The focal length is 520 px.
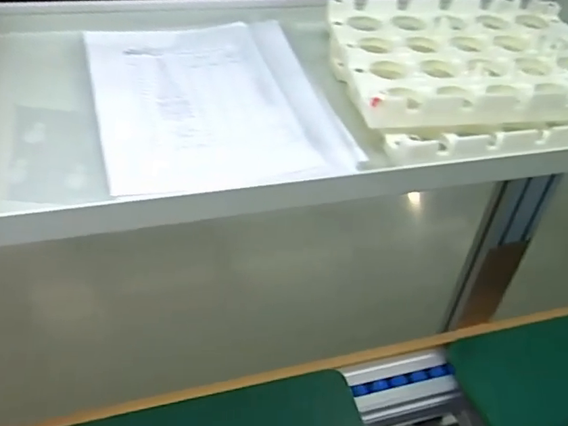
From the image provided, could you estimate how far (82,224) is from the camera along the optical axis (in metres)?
0.34

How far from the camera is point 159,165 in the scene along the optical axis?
37.3cm

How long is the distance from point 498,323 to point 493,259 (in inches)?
7.49

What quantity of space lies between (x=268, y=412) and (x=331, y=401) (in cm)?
11.6

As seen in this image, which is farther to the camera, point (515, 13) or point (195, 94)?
point (515, 13)

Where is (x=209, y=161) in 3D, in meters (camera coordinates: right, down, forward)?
(-0.054, -0.037, 0.383)

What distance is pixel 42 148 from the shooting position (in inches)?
15.61

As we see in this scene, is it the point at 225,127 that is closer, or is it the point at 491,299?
the point at 225,127

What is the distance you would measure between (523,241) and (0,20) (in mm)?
757

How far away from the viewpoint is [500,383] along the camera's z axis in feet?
2.87

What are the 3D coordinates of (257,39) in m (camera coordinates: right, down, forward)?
(-0.023, -0.161, 0.494)

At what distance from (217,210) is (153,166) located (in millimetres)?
60

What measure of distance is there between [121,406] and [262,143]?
25.84 inches

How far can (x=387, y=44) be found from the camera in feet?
1.50

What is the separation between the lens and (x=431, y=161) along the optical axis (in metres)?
0.37

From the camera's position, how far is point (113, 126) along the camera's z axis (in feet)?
1.32

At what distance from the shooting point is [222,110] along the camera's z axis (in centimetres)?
42.5

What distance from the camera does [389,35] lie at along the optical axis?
18.40 inches

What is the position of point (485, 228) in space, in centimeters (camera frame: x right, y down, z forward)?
(32.9, 2.6, 83.0)

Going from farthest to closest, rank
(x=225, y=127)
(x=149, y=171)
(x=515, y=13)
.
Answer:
(x=515, y=13) > (x=225, y=127) > (x=149, y=171)

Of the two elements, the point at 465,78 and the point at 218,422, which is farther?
the point at 218,422

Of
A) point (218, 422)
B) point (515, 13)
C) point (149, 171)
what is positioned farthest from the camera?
point (218, 422)

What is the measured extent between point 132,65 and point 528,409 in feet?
2.61
